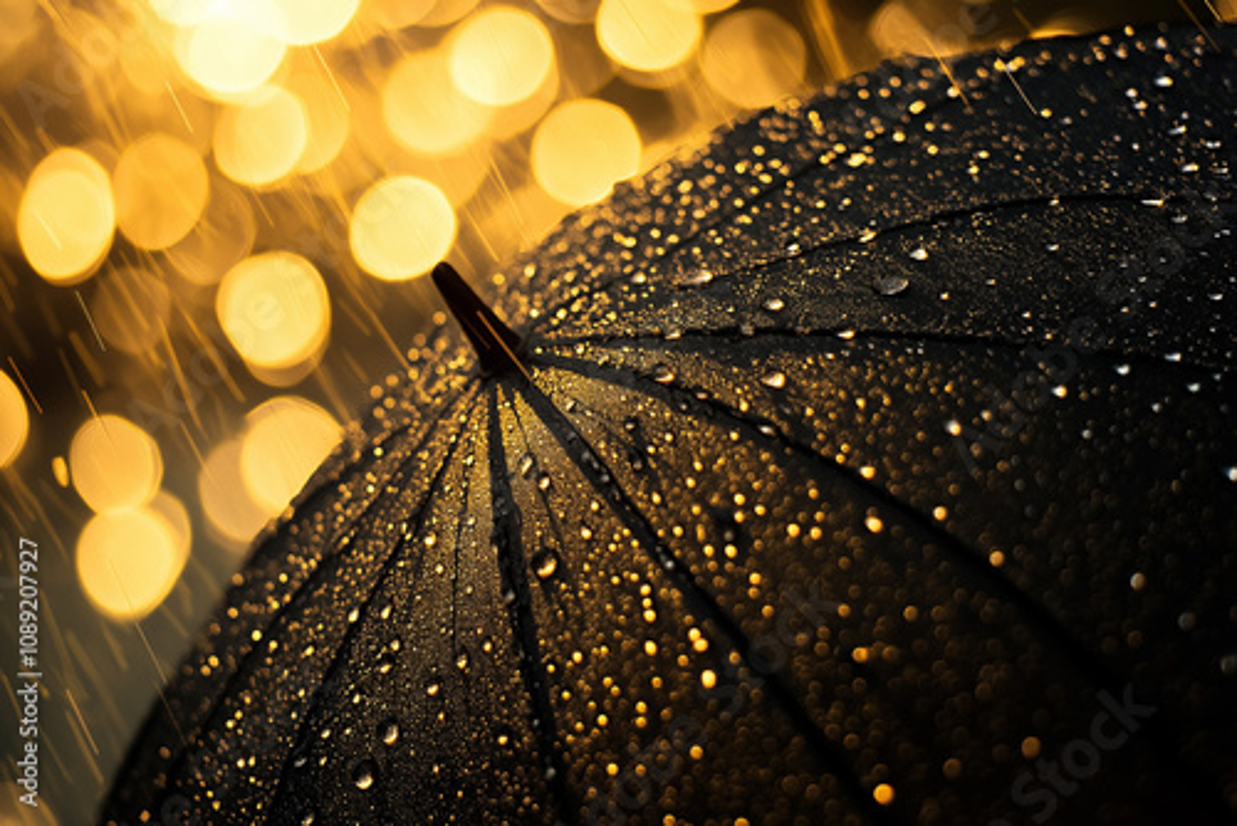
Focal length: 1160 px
Q: How wide is the umbrella tip seen at (478, 322), so I know how far to open the claw?
A: around 1.5 cm
